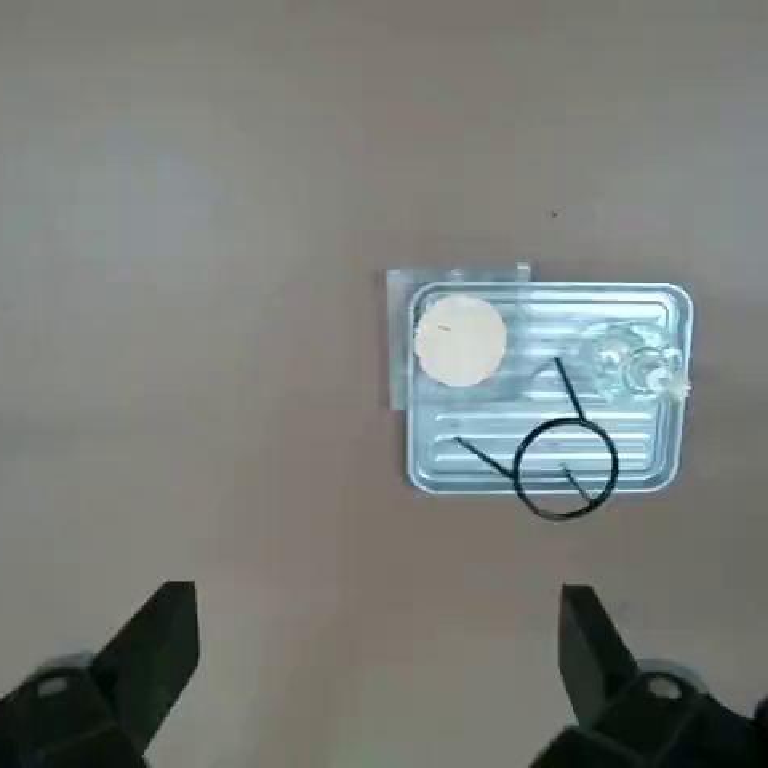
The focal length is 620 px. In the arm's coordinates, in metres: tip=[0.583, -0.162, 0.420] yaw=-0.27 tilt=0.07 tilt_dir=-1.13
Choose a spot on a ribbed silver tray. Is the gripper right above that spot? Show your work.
Ribbed silver tray: at (546, 316)
Where the gripper would land: (392, 364)
Gap right in the image ≈ 0.141 m
Gap up in the image ≈ 0.043 m
Image right, in the arm's axes = (cos(yaw), sin(yaw)) = (cos(-0.27), sin(-0.27)) = (0.964, -0.267)
Image up, in the arm's axes = (-sin(yaw), cos(yaw)) = (0.267, 0.964)
Move = gap right × image right + gap up × image up = 0.141 × (0.964, -0.267) + 0.043 × (0.267, 0.964) = (0.147, 0.004) m
Goal = tip + move = (0.583, -0.162) + (0.147, 0.004) = (0.730, -0.158) m
Distance to move = √(0.147² + 0.004²) = 0.147 m
Lined up (within 0.02 m)? 0.147 ≥ 0.02, so no
